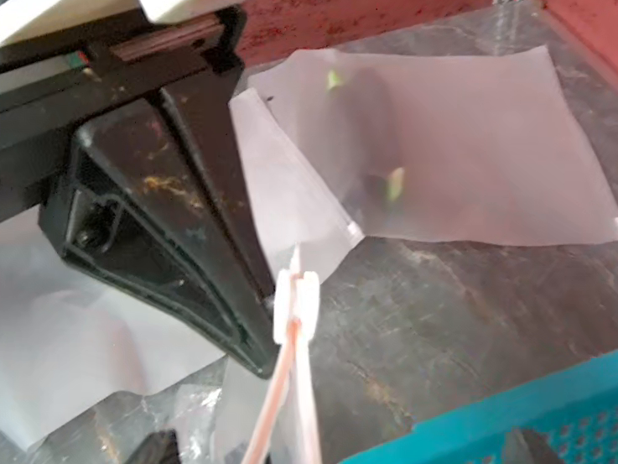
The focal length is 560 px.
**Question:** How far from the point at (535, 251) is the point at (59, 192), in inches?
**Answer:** I'd say 15.3 inches.

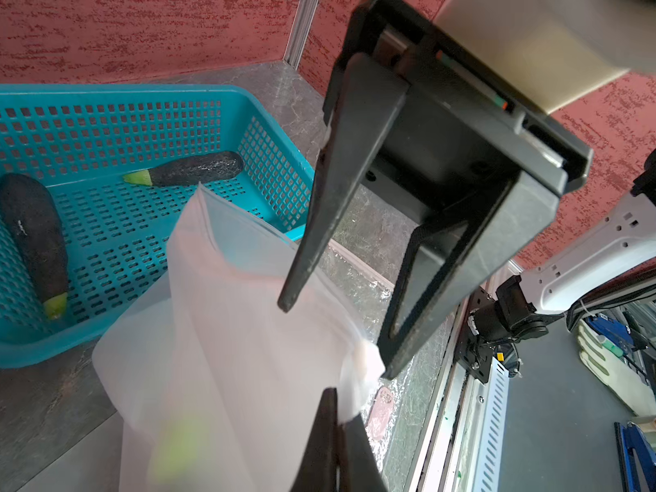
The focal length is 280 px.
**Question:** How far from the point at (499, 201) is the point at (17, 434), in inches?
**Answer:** I'd say 15.4 inches.

